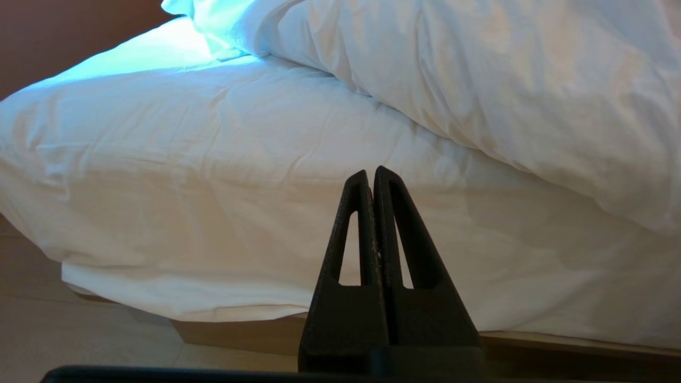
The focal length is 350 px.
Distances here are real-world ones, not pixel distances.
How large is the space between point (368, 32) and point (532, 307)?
382 mm

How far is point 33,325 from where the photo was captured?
84.3 cm

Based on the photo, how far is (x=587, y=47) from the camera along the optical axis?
0.281m

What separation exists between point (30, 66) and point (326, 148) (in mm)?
1479

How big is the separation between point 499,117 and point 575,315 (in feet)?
0.980

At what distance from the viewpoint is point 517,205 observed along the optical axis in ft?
1.190

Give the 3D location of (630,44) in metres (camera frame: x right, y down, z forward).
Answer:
(0.226, -0.119, 0.270)

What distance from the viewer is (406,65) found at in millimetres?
351

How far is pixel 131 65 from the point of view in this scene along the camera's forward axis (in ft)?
1.865

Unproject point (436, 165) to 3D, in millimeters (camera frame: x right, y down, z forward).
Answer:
(101, -32, 370)

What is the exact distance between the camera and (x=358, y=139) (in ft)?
1.280

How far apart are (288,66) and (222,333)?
55.6cm

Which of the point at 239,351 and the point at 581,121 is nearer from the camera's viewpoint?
the point at 581,121

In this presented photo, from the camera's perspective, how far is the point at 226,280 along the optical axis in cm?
50.2

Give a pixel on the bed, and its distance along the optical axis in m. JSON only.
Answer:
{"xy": [212, 223], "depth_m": 0.444}

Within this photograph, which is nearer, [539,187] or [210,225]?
[539,187]

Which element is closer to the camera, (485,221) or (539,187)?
(539,187)

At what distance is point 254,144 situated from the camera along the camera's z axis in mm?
401

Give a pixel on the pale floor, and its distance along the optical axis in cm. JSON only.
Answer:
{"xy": [80, 330], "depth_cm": 82.7}
